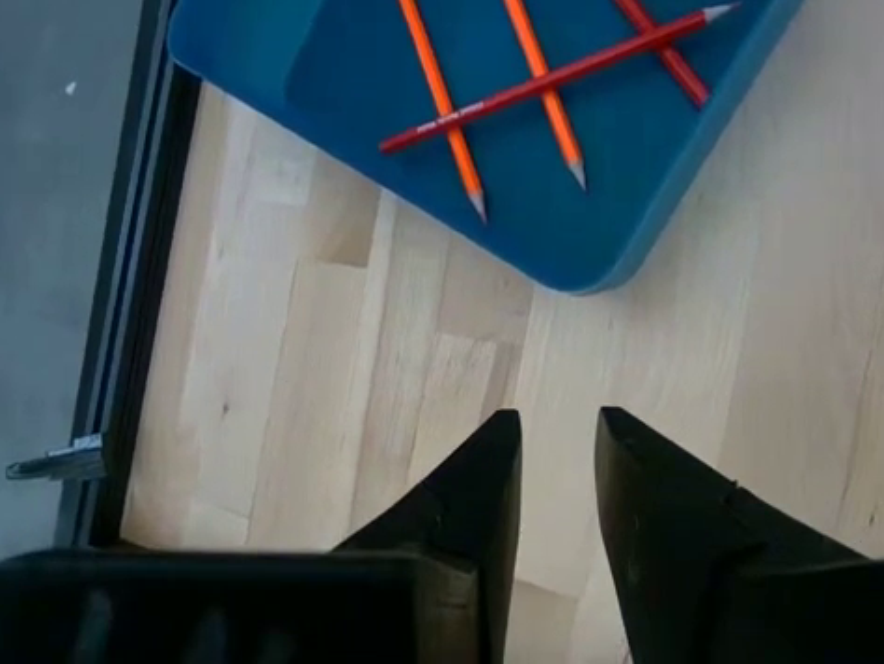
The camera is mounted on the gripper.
Suppose a hand presses on the camera-view right side of the thin red pencil at (648,41) and shoves it sideways; will the thin red pencil at (648,41) go toward the gripper or away from the gripper?
Answer:
toward the gripper
Which vertical edge of the picture, left or right, is nearest to the blue tray at (306,51)?
Answer:
left
